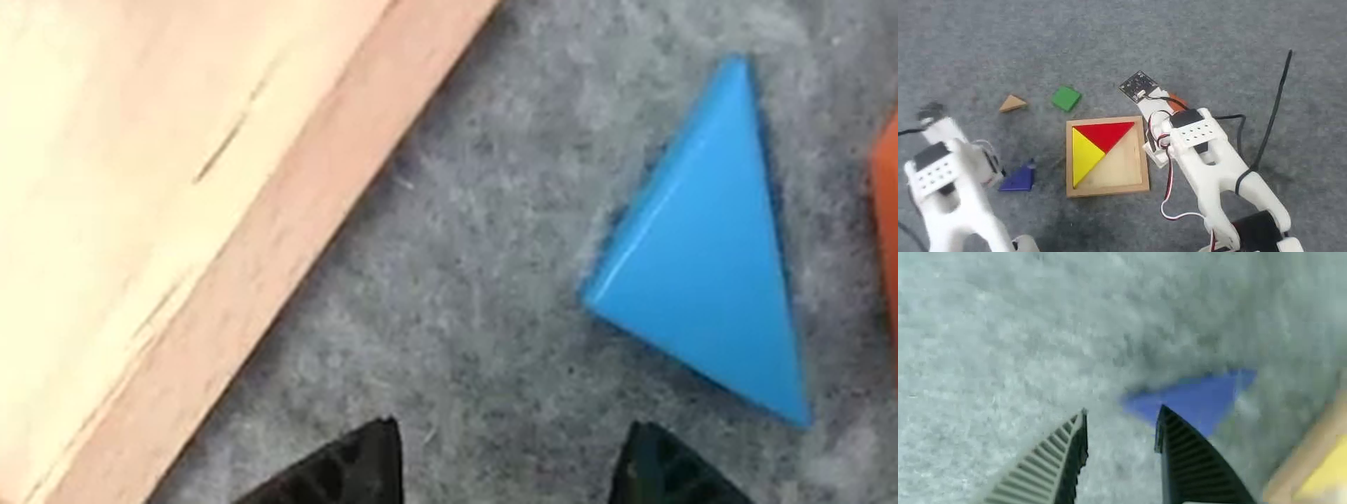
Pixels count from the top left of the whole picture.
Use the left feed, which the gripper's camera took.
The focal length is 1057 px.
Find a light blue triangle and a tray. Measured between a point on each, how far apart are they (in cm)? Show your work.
Light blue triangle: at (710, 253), depth ≈ 12.8 cm
Tray: at (59, 128), depth ≈ 12.6 cm
Offset in the image plane ≈ 7.9 cm
Depth offset = 12.8 − 12.6 = 0.2 cm
Total distance = √(offset in the image plane² + depth offset²) = √(7.9² + 0.2²) = 7.9 cm
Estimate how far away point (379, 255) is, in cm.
13.4
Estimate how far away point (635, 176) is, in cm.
13.3
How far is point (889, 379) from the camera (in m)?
0.142
